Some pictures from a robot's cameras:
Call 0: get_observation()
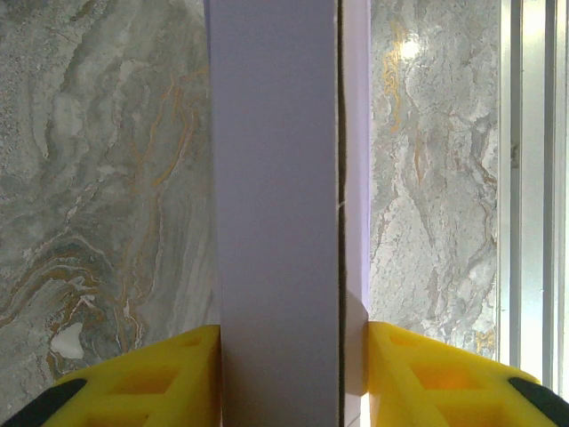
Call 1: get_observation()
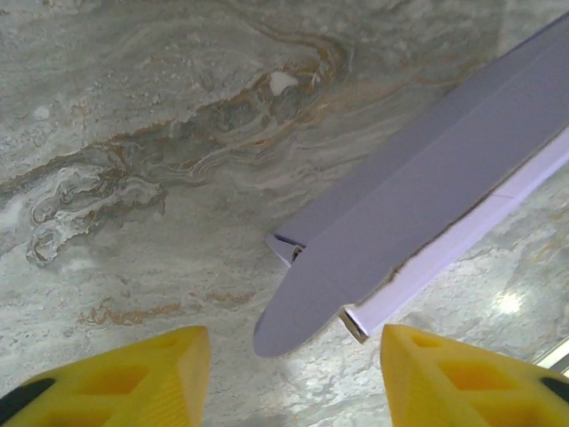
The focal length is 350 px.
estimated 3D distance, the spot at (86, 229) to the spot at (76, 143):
0.065 m.
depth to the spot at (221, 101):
0.267 m.
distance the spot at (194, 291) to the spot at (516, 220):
0.259 m.
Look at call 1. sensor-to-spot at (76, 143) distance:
0.256 m.
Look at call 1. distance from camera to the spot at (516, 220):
0.278 m.
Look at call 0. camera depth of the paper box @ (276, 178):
0.073 m.
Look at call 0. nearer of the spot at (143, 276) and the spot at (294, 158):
The spot at (294, 158).
